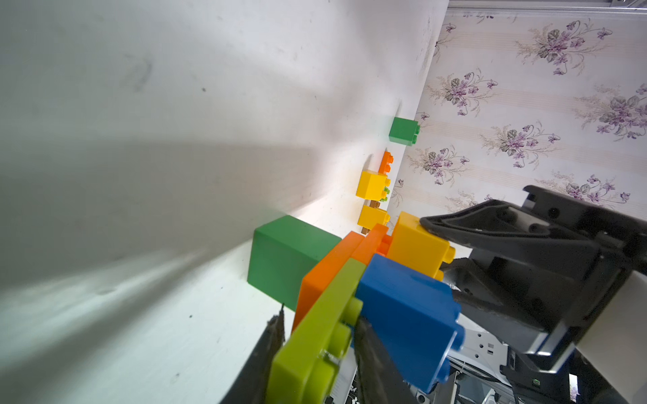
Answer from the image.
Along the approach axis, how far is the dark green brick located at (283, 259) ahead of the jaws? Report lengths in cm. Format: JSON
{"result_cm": 2.7}
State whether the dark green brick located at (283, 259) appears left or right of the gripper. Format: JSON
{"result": "left"}
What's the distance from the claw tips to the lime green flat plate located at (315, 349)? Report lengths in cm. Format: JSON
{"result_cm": 3.6}
